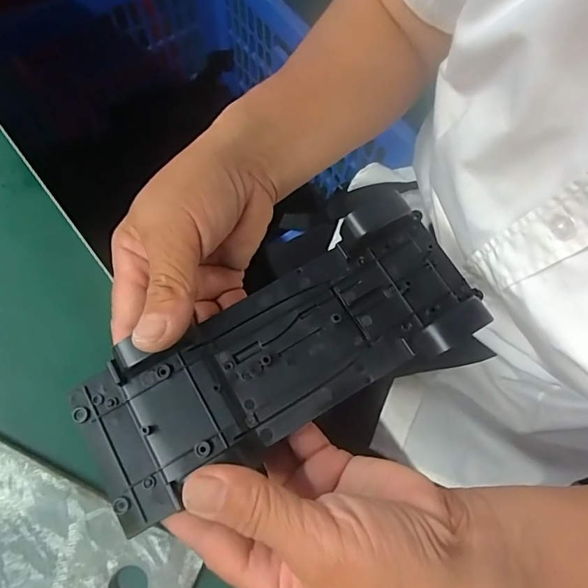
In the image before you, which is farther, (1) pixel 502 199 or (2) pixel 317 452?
(1) pixel 502 199

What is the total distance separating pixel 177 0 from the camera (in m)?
0.932

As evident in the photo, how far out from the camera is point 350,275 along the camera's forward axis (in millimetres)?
232

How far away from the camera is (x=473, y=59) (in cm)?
22.8

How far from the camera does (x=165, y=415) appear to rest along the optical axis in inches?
8.18

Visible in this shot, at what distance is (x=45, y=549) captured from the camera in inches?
8.80

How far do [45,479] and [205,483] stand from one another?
11.1 centimetres

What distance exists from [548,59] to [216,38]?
1028 millimetres

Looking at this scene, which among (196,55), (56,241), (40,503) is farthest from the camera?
(196,55)

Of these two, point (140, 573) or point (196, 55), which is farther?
point (196, 55)

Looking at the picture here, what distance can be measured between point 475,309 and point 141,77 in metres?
1.065

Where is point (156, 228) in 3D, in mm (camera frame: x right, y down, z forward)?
(-61, -29, 200)

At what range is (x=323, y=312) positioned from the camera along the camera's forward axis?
0.226 m

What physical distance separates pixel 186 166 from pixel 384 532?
17.9 cm

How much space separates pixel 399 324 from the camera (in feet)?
0.736

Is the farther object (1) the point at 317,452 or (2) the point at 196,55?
(2) the point at 196,55

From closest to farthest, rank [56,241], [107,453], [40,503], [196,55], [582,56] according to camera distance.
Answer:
[582,56], [107,453], [40,503], [56,241], [196,55]

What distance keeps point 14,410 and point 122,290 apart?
0.097m

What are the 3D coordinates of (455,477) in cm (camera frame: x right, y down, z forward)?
(13.8, 15.6, 38.7)

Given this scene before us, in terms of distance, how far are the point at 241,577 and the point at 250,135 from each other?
0.674 feet

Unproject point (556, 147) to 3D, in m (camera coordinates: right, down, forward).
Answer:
(0.123, -0.069, 0.213)

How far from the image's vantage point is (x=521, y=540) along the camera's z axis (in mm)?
185

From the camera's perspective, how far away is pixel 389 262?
0.768 ft
